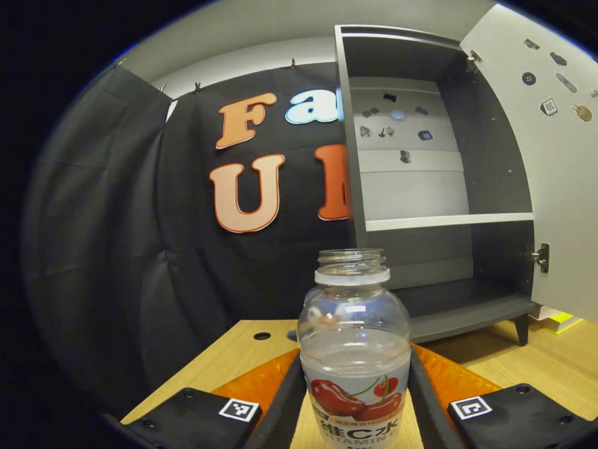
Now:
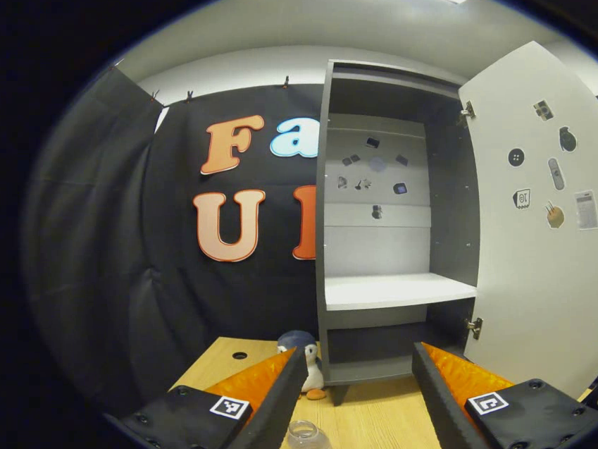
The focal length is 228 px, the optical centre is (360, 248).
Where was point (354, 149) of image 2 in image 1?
[372, 103]
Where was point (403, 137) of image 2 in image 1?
[418, 92]
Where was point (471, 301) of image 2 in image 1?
[529, 227]
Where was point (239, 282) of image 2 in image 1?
[261, 254]
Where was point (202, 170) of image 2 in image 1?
[217, 145]
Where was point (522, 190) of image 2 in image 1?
[546, 101]
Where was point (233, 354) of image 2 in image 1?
[254, 335]
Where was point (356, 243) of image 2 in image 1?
[389, 188]
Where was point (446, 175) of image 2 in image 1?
[469, 116]
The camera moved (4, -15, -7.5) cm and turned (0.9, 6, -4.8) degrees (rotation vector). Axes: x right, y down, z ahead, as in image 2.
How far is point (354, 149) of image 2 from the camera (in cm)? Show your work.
In image 1: (372, 103)
Lens distortion: too large to triangulate
Estimated depth ≈ 68.1 cm
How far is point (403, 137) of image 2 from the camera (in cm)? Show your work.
In image 1: (418, 92)
Lens distortion: too large to triangulate
Estimated depth ≈ 70.6 cm
